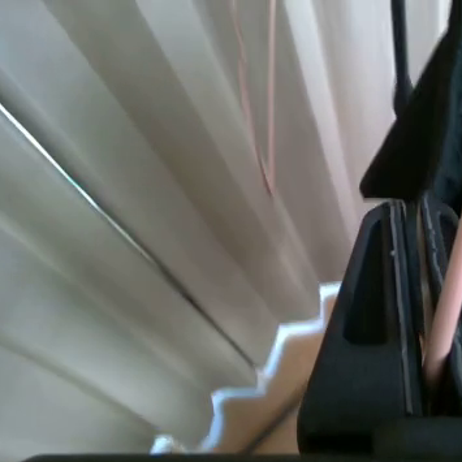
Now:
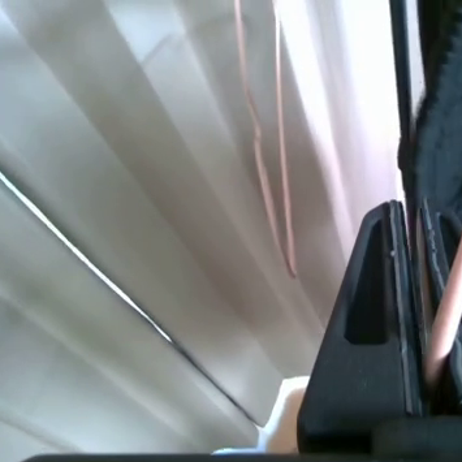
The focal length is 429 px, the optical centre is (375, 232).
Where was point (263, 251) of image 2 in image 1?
[262, 199]
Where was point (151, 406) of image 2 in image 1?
[156, 347]
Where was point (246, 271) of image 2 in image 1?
[245, 218]
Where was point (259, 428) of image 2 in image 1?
[258, 372]
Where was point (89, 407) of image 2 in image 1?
[97, 345]
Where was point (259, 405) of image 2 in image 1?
[257, 349]
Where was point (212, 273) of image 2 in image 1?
[212, 220]
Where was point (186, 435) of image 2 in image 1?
[189, 377]
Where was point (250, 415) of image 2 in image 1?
[249, 359]
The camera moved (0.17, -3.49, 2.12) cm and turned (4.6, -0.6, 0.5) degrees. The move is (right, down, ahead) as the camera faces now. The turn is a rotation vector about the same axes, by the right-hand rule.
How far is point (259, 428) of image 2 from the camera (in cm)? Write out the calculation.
Same point in image 1: (258, 372)
Lens distortion: small
With the camera's turn undone = (258, 372) rotated by (-4.6, 0.6, -0.5) degrees = (261, 412)
Parallax in y = 412 - 428 = -16 px
Pixels from centre = 412 - 232 = 180 px
Depth = (focal length · move down - pixels from centre · move ahead) / parallax = (429 · (-3.49) - 180 · 2.12) / (-16) = (-1497.21 - 381.6) / (-16) = -1878.81 / (-16) = 117.4 cm
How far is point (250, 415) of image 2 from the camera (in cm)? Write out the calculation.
Same point in image 1: (249, 359)
Lens distortion: small
With the camera's turn undone = (249, 359) rotated by (-4.6, 0.6, -0.5) degrees = (252, 398)
Parallax in y = 398 - 415 = -17 px
Pixels from centre = 398 - 232 = 166 px
Depth = (focal length · move down - pixels from centre · move ahead) / parallax = (429 · (-3.49) - 166 · 2.12) / (-17) = (-1497.21 - 351.92) / (-17) = -1849.13 / (-17) = 108.8 cm
